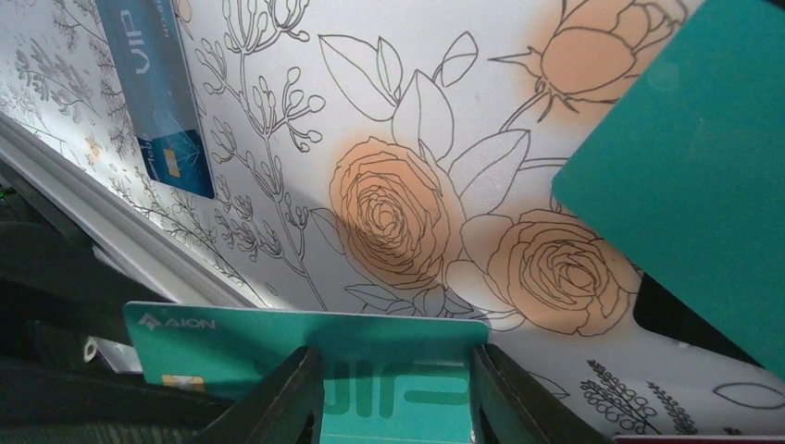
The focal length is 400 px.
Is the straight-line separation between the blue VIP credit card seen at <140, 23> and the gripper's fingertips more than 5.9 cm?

Yes

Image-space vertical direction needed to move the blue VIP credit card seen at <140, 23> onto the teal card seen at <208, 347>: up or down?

Down

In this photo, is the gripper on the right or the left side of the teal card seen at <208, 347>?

Right

